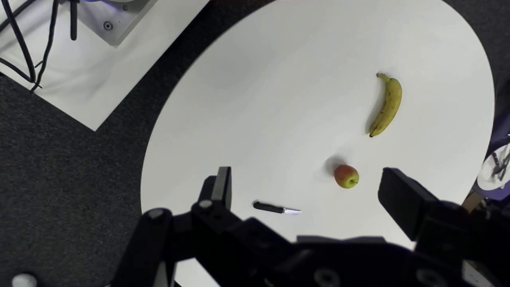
(1) If this photo were flipped upside down, would the apple appear below the banana?
Solution: No.
(2) If this photo were flipped left-to-right, on which side would the banana appear, left or right?
Solution: Left.
